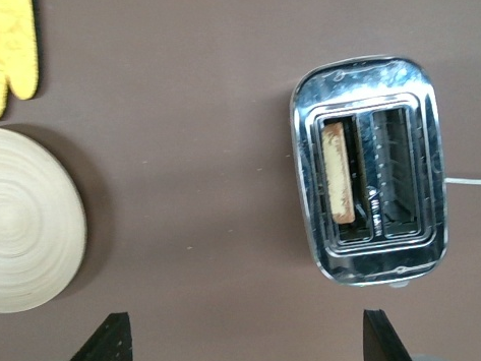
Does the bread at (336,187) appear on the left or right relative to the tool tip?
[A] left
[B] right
[B]
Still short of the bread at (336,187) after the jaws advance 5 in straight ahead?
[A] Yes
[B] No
[A]
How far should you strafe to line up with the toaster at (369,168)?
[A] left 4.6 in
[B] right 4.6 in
[B]
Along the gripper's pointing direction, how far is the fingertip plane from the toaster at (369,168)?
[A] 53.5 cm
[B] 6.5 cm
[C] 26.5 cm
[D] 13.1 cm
[C]
